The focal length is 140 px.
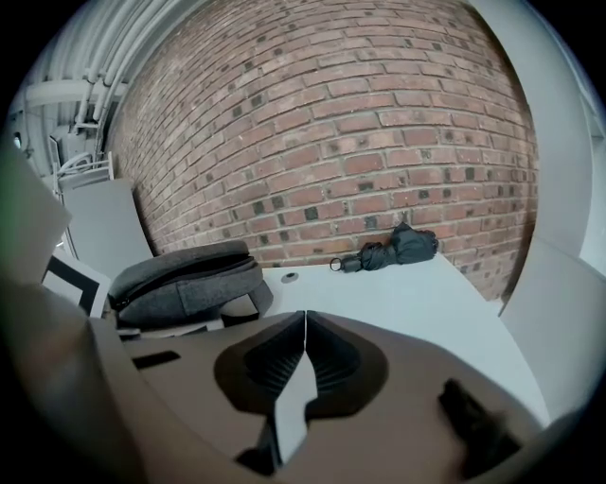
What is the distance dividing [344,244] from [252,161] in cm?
40.9

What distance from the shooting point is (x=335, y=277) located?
39.6 cm

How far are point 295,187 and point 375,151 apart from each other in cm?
25.3

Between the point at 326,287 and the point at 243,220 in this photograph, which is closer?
the point at 326,287

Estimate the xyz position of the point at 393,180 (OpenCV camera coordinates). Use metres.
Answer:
(0.244, -0.177, 0.351)

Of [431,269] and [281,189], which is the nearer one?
[431,269]

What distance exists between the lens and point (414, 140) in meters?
0.29

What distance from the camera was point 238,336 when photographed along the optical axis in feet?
0.21

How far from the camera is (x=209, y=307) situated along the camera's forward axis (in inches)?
5.68

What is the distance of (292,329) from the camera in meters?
0.09

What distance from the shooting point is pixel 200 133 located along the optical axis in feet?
1.33

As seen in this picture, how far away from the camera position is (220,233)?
56.1cm

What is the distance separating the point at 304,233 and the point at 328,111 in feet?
1.24

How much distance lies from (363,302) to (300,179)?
0.38 metres

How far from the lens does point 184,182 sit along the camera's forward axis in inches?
20.02

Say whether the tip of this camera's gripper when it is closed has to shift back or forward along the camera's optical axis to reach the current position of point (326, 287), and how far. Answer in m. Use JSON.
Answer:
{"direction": "forward", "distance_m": 0.261}

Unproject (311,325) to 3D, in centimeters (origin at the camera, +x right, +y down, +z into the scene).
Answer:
(0.4, 6.0, 9.5)

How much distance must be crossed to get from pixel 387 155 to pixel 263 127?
14.93 inches

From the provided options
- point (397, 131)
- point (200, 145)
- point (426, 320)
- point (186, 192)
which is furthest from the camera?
point (186, 192)

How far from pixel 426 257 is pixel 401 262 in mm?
77

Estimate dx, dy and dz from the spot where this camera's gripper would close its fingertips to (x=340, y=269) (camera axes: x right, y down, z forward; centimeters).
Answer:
(10.7, 2.9, 31.1)

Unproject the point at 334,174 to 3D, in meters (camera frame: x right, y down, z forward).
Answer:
(0.079, -0.196, 0.383)

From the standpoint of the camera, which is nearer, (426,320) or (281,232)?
(426,320)

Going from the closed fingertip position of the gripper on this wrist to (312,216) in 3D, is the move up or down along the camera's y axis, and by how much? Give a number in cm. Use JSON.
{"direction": "up", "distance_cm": 13.7}

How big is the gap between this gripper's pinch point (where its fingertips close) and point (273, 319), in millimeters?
23

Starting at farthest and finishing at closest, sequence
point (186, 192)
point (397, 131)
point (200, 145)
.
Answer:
point (186, 192) > point (200, 145) > point (397, 131)

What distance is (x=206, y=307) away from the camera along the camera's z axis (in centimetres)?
14.1
